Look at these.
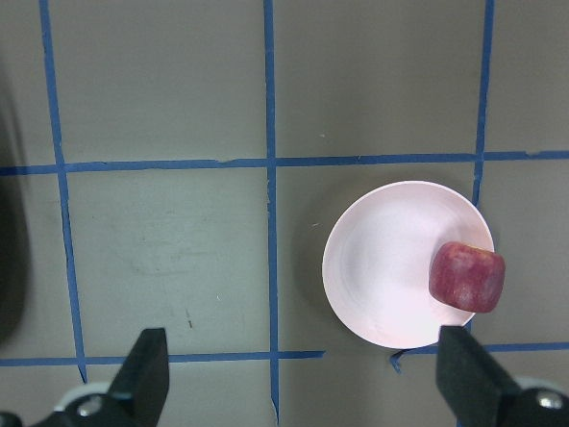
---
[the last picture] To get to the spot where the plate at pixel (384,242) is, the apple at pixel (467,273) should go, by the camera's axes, 0.071 meters to the left, 0.030 meters up and 0.062 meters forward.
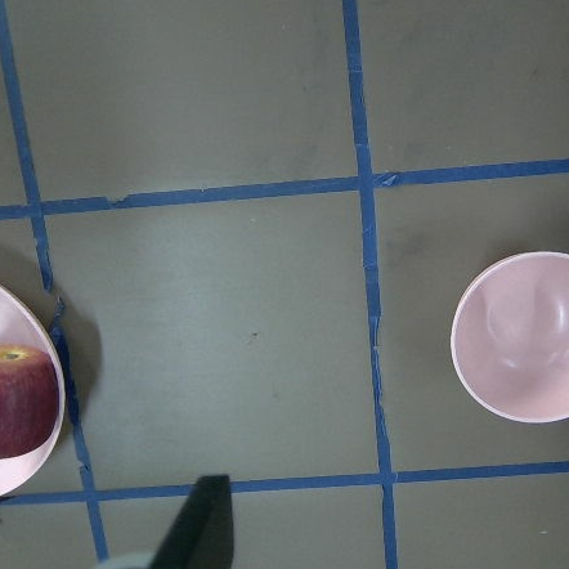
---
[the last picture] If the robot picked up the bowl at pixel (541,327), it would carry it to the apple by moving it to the left in the frame.
